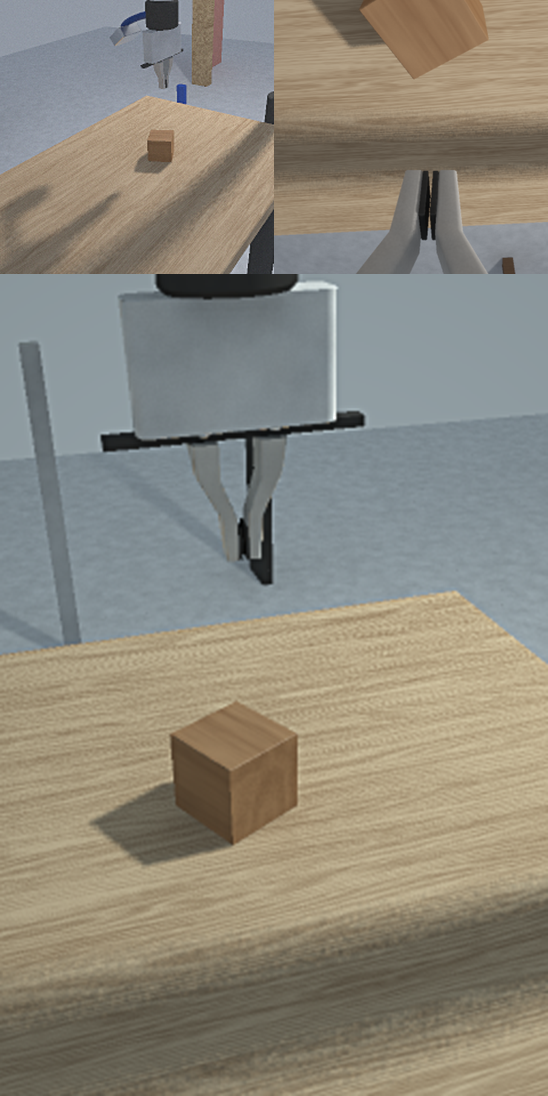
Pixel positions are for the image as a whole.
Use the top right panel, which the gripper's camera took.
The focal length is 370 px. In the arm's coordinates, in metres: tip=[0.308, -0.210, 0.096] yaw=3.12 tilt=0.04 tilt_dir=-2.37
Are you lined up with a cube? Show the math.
Cube: pixel (425, 9)
Spot straight below the gripper: (439, 36)
Error right in the image ≈ -0.006 m
Error up in the image ≈ 0.017 m
Image right, in the arm's axes = (cos(yaw), sin(yaw)) = (cos(3.12), sin(3.12)) = (-1.000, 0.022)
Image up, in the arm's axes = (-sin(yaw), cos(yaw)) = (-0.022, -1.000)
Move = error right × image right + error up × image up = -0.006 × (-1.000, 0.022) + 0.017 × (-0.022, -1.000) = (0.006, -0.017) m
Goal = tip + move = (0.308, -0.210) + (0.006, -0.017) = (0.314, -0.227) m
Length of the move = √(0.006² + (-0.017)²) = 0.018 m
Lined up (within 0.02 m)? 0.018 < 0.02, so yes
